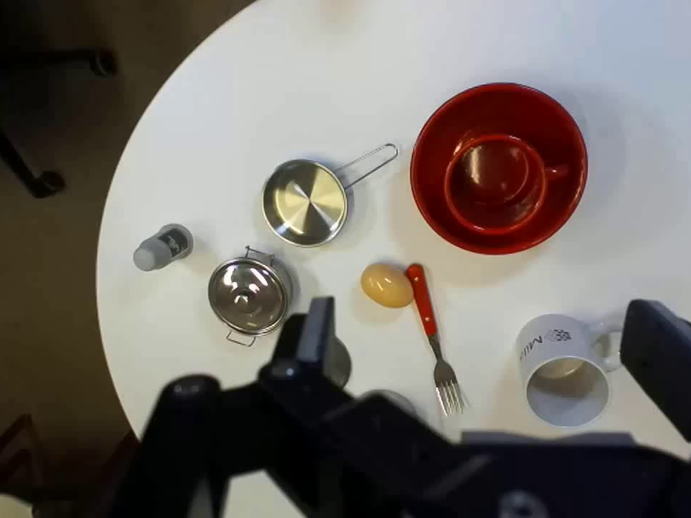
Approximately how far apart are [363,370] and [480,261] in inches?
7.99

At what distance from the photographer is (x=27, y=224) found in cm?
172.4

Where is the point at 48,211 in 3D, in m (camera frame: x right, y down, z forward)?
(-0.910, -0.145, 1.690)

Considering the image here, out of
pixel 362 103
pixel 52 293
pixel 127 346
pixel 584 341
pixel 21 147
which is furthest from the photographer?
pixel 52 293

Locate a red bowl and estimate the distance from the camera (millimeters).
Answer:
(499, 97), 489 millimeters

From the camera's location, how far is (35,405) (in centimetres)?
197.5

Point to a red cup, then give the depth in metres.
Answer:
(496, 183), 0.541 metres

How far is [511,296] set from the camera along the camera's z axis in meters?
0.581

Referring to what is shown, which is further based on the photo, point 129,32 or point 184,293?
point 129,32

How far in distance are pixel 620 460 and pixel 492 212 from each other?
1.523 ft

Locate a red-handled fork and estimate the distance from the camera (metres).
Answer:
(424, 302), 0.593 metres

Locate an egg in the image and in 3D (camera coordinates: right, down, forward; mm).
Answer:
(388, 285), at (47, 28, 569)

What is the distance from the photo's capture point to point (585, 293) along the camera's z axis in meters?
0.560

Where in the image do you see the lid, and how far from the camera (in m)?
(342, 363), 0.651 m

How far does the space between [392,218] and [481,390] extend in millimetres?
235

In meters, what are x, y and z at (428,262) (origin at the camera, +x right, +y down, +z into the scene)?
(0.094, 0.005, 0.593)

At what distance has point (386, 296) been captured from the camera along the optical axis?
0.573 meters

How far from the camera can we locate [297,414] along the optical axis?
10.4cm

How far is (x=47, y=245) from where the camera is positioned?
5.684ft

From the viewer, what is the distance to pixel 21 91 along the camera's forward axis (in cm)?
157.3

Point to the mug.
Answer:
(557, 367)

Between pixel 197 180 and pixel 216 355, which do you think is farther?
pixel 216 355

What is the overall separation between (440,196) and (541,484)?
46.8 cm
